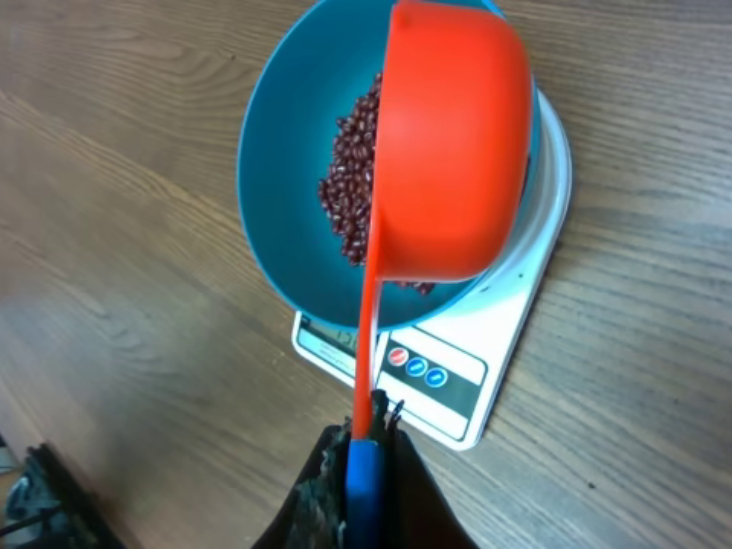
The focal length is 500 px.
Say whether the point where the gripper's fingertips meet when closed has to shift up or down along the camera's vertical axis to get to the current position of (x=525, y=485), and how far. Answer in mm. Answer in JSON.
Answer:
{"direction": "down", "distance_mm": 89}

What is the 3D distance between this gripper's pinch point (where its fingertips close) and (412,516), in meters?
0.04

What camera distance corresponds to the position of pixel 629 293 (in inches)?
10.16

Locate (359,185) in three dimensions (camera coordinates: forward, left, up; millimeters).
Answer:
(291, 4, 52)

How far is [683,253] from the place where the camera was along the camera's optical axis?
0.802 feet

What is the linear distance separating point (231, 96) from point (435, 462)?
1.125 feet

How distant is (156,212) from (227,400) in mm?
201

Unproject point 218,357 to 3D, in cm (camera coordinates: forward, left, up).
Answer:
(43.8, 12.9, -7.3)

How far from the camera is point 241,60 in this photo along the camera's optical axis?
0.43 metres

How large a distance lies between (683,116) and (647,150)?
0.074 feet

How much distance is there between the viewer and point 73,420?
1.888 feet

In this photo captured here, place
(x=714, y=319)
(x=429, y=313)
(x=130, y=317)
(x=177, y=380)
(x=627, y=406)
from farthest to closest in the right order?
(x=130, y=317), (x=177, y=380), (x=627, y=406), (x=714, y=319), (x=429, y=313)

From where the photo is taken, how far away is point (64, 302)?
59.2 cm

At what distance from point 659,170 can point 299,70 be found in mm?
199

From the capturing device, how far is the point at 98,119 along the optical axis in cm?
55.9

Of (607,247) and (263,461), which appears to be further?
(263,461)

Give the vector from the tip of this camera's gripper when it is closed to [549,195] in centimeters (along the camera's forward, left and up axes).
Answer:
(15.7, -9.2, 7.5)

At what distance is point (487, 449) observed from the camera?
300 mm

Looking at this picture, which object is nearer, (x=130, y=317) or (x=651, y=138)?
(x=651, y=138)

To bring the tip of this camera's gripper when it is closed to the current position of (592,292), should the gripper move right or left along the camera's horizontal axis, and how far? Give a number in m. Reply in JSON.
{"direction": "right", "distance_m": 0.122}

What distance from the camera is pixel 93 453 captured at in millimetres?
551

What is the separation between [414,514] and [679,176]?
0.25 meters

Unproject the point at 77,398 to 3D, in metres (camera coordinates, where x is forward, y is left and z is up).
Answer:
(0.572, 0.330, -0.142)

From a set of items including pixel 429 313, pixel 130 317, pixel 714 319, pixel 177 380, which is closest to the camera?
pixel 429 313

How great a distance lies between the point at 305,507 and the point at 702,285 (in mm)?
250

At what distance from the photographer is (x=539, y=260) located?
0.26 m

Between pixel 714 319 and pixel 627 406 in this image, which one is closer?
pixel 714 319
